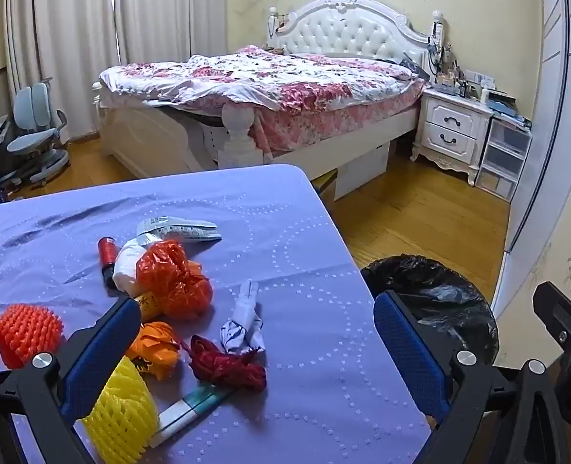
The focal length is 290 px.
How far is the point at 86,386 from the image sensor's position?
6.2 cm

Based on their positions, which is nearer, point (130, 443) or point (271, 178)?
point (130, 443)

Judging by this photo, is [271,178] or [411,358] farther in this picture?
[271,178]

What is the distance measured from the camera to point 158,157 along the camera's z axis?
1254 millimetres

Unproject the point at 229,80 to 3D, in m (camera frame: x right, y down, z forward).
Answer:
(-0.202, -0.570, 0.980)

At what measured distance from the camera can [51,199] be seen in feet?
1.307

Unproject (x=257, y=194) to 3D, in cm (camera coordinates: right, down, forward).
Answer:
(-4.0, -5.4, 41.5)

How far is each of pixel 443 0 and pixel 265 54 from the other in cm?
164.9

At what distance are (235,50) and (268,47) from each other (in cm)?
51.3

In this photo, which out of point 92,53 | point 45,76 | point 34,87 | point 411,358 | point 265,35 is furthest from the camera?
point 265,35

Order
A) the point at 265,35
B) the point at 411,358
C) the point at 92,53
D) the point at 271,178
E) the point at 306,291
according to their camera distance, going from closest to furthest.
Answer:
the point at 411,358
the point at 306,291
the point at 271,178
the point at 92,53
the point at 265,35

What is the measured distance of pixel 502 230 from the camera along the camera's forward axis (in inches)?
53.81

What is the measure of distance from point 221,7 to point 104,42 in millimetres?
1466

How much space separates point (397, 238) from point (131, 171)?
167.5 cm

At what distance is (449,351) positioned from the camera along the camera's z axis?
75mm

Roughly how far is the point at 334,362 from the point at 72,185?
2.143m

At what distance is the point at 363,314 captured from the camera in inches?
9.92

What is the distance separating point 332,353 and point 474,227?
154.8cm

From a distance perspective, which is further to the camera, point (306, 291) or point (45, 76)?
point (45, 76)

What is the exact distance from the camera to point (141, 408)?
0.436 ft

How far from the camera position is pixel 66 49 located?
1.696 m

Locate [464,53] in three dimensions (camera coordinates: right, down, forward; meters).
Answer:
(1.449, -1.339, 1.646)

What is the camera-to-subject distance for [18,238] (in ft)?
1.002
